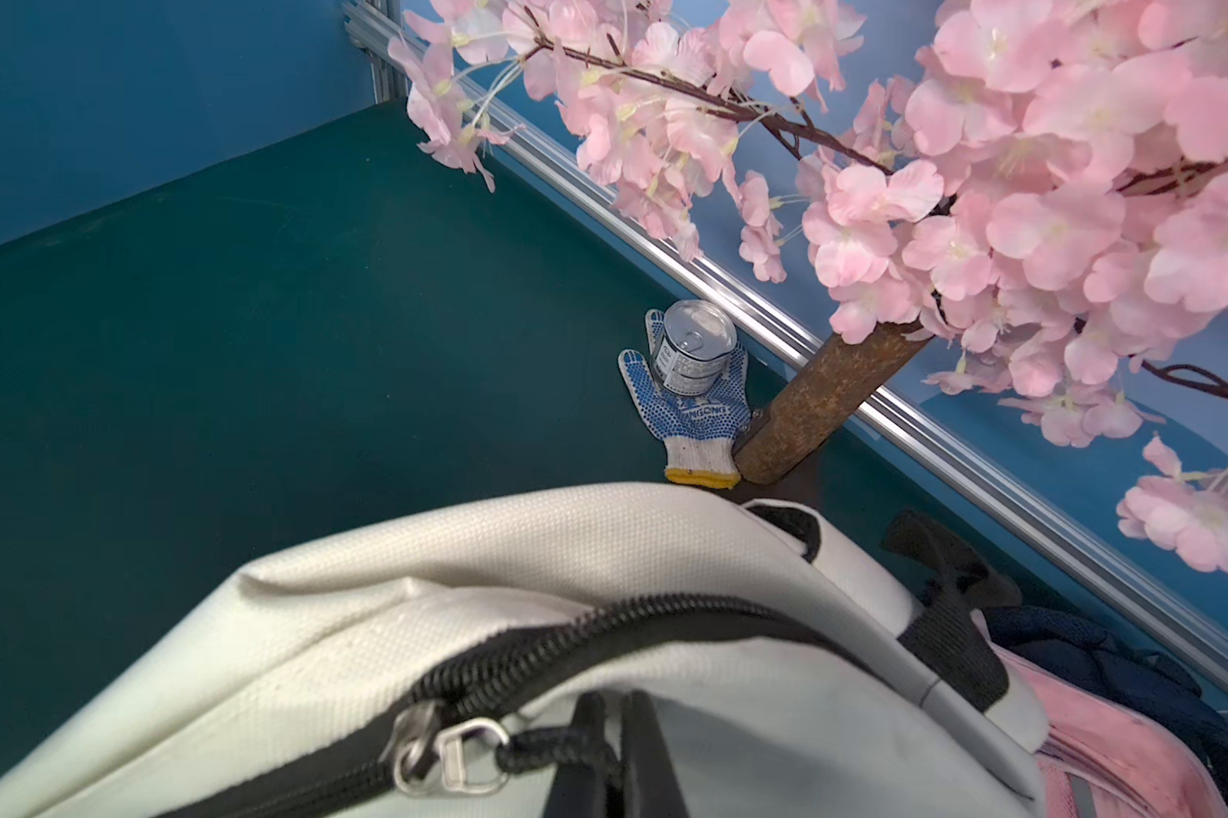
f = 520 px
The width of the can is 8 centimeters.
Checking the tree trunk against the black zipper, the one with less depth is the black zipper.
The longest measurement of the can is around 11 centimeters.
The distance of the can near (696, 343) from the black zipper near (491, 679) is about 48 centimeters.
